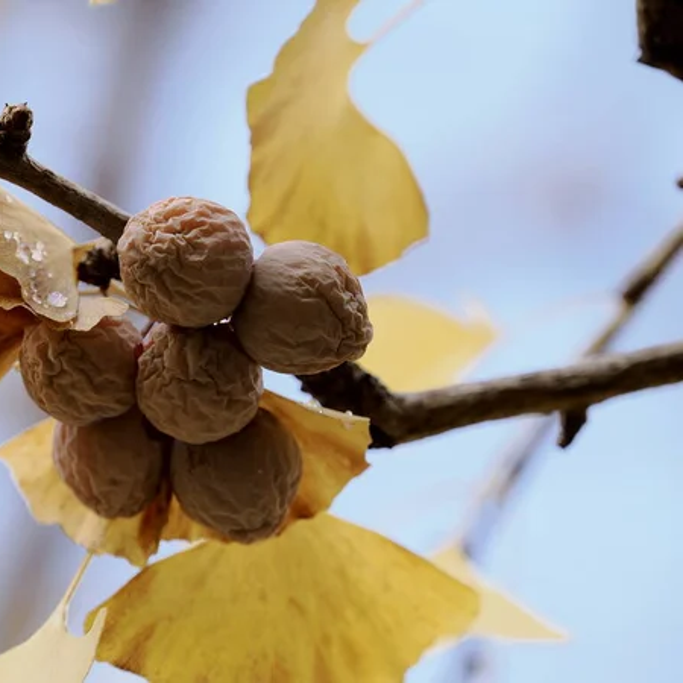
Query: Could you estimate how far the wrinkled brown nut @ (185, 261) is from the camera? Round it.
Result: 11in
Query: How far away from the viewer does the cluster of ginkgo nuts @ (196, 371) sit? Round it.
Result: 11in
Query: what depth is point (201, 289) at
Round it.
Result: 11in
